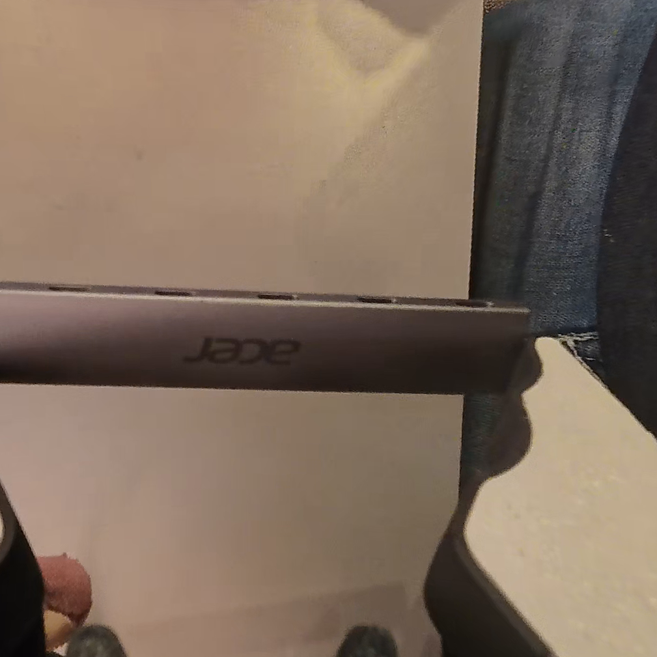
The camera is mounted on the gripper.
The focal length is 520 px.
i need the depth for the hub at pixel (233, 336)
Around 10.9 centimetres.

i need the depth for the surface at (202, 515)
Around 20.0 centimetres.

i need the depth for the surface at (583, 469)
Around 8.8 centimetres.

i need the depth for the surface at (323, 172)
Around 23.8 centimetres.

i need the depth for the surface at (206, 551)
Around 19.7 centimetres.

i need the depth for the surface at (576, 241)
Around 26.8 centimetres.

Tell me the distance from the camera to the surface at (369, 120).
Around 24.5 centimetres.

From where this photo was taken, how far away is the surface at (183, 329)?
Around 10.6 centimetres.

